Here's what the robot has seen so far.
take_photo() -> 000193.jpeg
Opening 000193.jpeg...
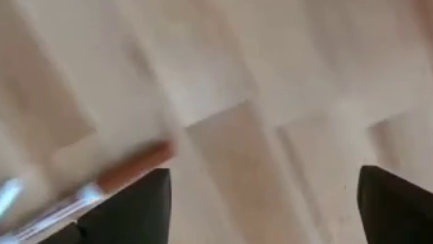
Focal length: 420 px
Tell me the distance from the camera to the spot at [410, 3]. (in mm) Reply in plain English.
Maybe 211 mm.
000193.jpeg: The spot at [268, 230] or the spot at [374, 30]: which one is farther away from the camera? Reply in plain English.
Farther: the spot at [268, 230]
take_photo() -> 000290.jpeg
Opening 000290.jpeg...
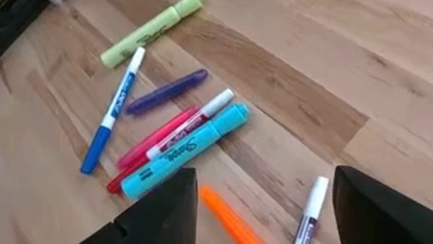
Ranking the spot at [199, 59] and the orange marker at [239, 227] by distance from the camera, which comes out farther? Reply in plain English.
The spot at [199, 59] sits farther back.
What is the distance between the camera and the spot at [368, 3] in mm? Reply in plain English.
Maybe 331 mm.
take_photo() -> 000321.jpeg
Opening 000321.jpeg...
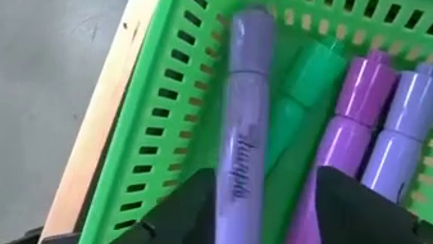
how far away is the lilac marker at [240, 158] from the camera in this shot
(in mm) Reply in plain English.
Its depth is about 156 mm.
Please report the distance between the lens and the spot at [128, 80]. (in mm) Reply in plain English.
Close to 190 mm.
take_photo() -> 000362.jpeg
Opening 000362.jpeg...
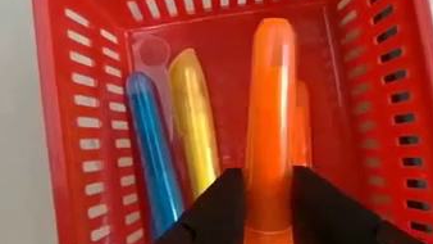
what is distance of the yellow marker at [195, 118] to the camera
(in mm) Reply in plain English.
Around 160 mm.
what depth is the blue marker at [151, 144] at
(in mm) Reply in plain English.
Maybe 161 mm.
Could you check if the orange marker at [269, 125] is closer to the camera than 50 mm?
no
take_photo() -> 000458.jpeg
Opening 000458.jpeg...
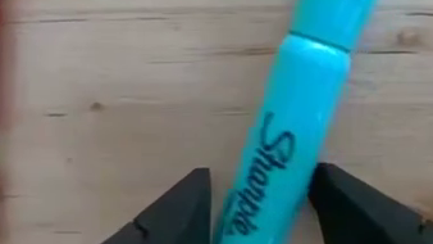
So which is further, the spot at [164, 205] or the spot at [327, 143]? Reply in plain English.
the spot at [327, 143]
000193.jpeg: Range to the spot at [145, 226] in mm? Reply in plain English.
Estimated at 84 mm.
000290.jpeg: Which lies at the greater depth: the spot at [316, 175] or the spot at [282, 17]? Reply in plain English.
Probably the spot at [282, 17].
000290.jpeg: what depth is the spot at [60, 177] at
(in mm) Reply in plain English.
The camera is 412 mm from the spot at [60, 177].
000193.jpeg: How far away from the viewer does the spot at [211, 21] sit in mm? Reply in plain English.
It's roughly 209 mm from the lens.
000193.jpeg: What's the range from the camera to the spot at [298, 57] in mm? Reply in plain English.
The depth is 219 mm.
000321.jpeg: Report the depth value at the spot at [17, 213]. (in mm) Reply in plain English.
1180 mm, roughly.
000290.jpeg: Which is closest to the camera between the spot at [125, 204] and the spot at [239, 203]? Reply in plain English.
The spot at [239, 203] is closest.
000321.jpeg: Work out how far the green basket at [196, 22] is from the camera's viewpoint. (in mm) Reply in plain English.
Maybe 156 mm.
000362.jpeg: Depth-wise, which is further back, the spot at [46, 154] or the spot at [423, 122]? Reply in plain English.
Probably the spot at [46, 154].
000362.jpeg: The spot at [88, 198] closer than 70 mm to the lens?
no
